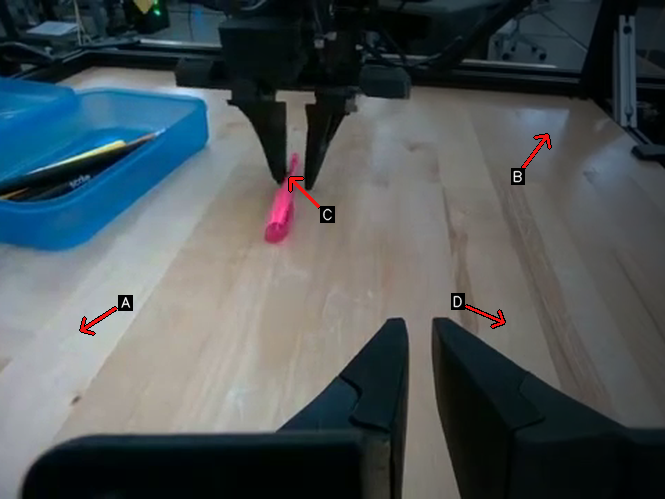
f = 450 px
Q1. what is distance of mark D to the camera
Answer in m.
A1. 0.259 m

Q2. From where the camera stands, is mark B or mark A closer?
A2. mark A

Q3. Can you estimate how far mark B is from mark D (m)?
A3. 0.331 m

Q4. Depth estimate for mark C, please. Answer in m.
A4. 0.379 m

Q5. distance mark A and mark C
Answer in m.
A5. 0.190 m

